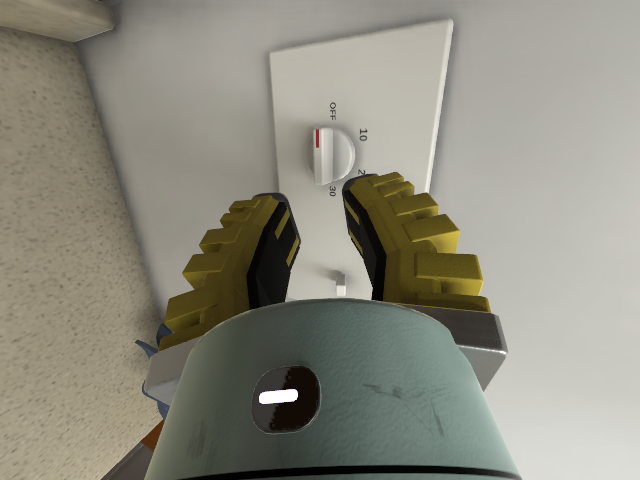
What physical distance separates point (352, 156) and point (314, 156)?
0.026m

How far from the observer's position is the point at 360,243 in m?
0.111

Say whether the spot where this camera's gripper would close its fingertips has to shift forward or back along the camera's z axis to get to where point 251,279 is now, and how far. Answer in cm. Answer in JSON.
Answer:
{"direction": "back", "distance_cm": 3.7}

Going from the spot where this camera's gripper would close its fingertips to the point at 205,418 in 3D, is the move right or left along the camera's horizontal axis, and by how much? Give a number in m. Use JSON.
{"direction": "left", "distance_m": 0.017}

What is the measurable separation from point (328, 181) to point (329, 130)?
0.107ft

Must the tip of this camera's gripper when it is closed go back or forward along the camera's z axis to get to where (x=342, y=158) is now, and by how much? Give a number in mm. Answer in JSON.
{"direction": "forward", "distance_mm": 59}

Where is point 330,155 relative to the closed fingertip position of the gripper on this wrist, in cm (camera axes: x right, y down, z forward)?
(0.7, -5.1, 5.8)

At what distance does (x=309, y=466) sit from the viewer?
30 mm

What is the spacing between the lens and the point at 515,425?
205mm

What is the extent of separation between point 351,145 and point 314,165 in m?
0.028

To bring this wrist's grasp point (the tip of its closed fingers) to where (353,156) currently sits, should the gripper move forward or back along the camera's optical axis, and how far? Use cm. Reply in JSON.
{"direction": "forward", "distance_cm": 5.8}

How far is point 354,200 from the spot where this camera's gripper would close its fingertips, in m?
0.023

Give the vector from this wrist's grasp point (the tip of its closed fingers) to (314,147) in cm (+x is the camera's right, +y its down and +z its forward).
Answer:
(-0.4, -5.4, 4.9)

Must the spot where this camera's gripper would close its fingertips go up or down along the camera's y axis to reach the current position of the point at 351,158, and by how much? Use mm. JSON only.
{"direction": "up", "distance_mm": 49}

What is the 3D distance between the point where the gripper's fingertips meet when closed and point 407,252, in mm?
52

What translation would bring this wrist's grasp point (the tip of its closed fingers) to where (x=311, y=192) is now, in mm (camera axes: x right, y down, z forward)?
(-7, -32, 89)

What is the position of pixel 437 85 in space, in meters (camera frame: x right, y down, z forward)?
(0.067, -0.087, 0.146)

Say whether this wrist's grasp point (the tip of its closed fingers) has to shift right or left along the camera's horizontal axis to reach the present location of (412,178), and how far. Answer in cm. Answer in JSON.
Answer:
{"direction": "right", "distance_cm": 6.1}

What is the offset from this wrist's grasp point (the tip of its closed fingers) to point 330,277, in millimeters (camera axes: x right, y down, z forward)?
(9, 40, 110)

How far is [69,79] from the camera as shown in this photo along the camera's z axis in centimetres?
28.3
